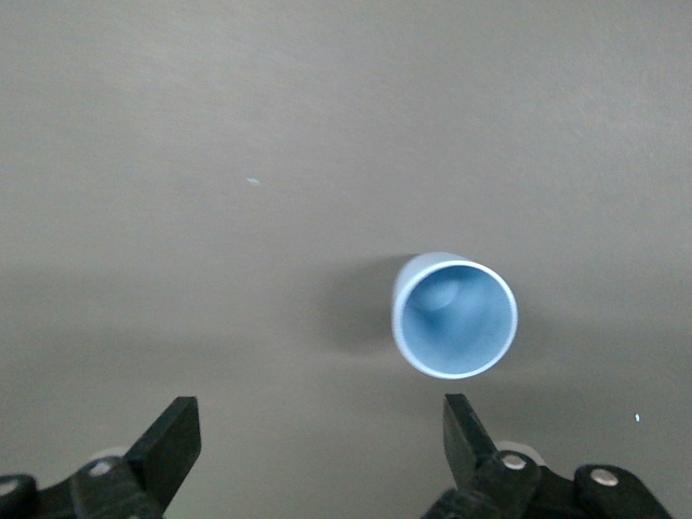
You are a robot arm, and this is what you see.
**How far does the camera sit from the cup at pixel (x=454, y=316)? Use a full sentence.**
The cup at pixel (x=454, y=316) sits 0.346 m from the camera.

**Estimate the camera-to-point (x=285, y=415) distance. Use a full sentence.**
Point (x=285, y=415) lies at roughly 0.394 m from the camera.

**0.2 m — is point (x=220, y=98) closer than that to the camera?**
no

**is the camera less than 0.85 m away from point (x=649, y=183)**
yes

